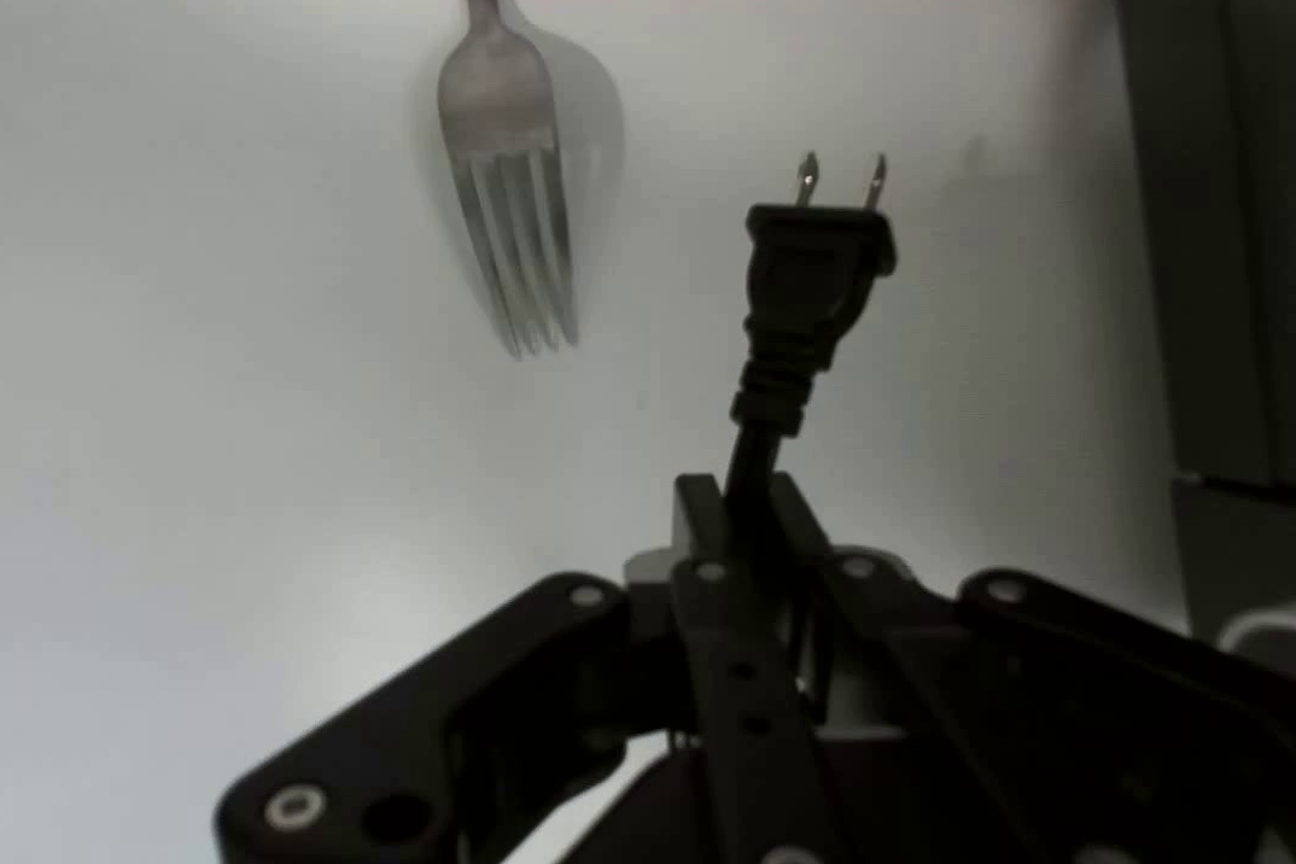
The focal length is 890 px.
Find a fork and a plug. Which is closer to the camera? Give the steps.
Fork: at (500, 103), depth ≈ 20.2 cm
Plug: at (812, 276), depth ≈ 14.9 cm
Comparison: 14.9 < 20.2
Closer: plug
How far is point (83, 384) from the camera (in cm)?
21.7
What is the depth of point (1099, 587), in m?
0.249
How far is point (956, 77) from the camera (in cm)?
21.9
